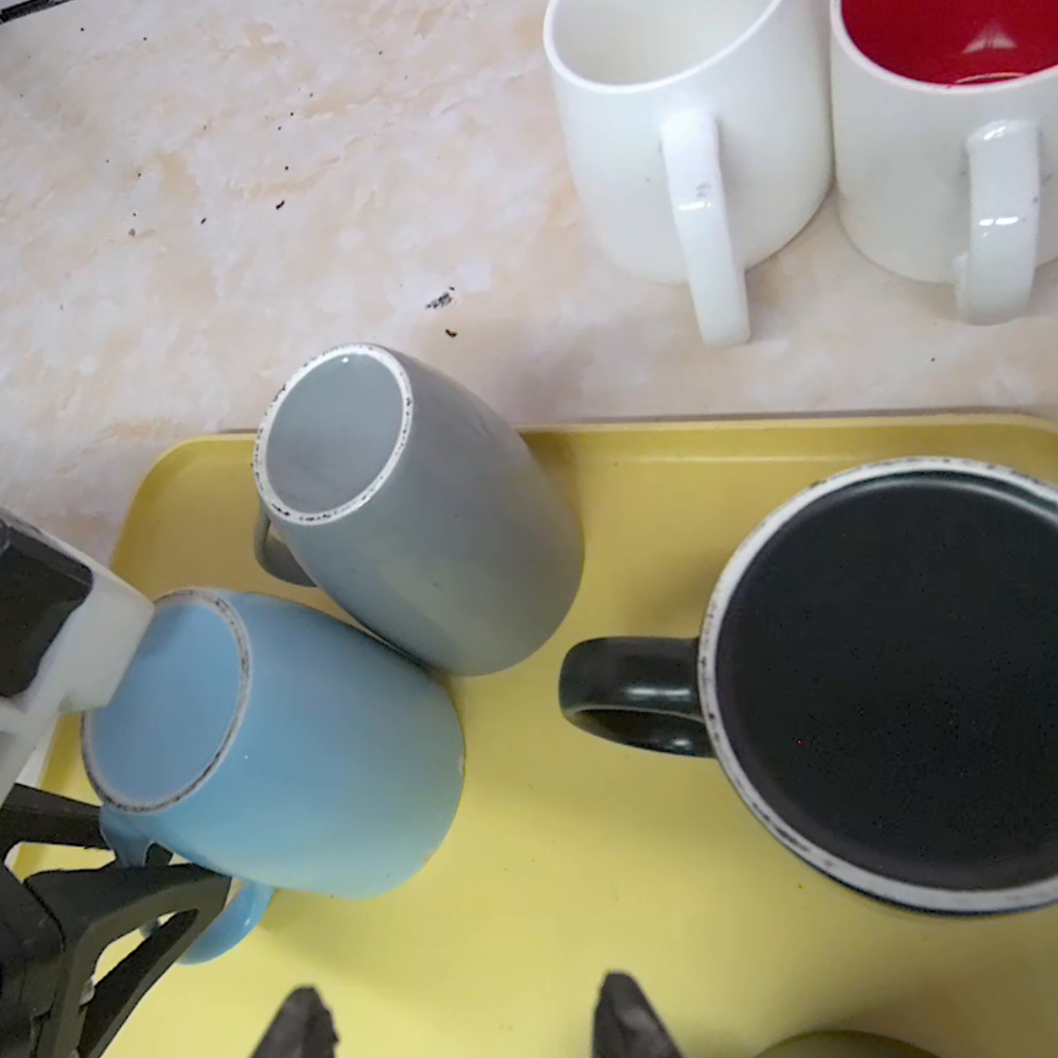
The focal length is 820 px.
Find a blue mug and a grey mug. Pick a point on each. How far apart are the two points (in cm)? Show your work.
Blue mug: at (296, 746), depth ≈ 21.9 cm
Grey mug: at (431, 520), depth ≈ 22.7 cm
Difference across the image ≈ 6.7 cm
Depth difference = 22.7 - 21.9 = 0.8 cm
Distance = √(difference across the image² + depth difference²) = √(6.7² + 0.8²) = 6.7 cm
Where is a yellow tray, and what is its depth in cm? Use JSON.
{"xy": [584, 875], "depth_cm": 25.9}
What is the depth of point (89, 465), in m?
0.442
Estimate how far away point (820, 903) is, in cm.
23.0
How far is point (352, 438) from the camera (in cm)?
23.8
